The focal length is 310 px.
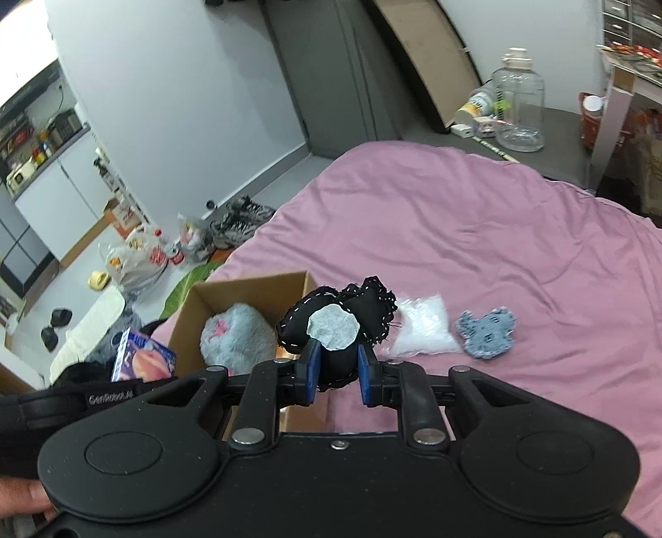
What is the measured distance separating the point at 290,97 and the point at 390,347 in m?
1.525

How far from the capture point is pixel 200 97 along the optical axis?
109.5 centimetres

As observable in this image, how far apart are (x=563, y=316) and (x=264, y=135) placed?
4.937 ft

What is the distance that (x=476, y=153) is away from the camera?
1.871ft

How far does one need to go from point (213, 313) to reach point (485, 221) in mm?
383

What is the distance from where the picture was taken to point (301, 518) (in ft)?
0.119

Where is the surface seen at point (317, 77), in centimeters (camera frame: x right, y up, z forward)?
(-10.5, 91.1, 123.2)

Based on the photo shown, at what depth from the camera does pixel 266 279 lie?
0.313 meters

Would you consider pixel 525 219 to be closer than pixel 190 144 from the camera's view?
Yes

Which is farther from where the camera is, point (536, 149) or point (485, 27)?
point (485, 27)

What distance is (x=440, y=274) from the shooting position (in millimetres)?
363

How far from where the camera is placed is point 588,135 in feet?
1.543

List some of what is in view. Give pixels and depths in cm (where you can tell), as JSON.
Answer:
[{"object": "black stitched soft toy", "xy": [337, 319], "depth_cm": 14.0}, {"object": "pink sheet", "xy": [517, 248], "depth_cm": 35.4}, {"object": "big clear jar", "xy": [519, 108]}, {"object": "clear plastic bag", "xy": [418, 331]}, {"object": "small blue fabric toy", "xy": [488, 333], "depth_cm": 27.5}, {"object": "box", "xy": [248, 290], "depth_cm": 32.8}]

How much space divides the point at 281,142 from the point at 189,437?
166.1 cm

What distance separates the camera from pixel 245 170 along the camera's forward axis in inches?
56.28

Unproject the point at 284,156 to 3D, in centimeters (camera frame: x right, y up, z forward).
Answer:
(-29.5, 62.7, 156.4)

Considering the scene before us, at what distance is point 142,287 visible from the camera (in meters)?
1.222

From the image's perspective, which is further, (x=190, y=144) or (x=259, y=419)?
(x=190, y=144)
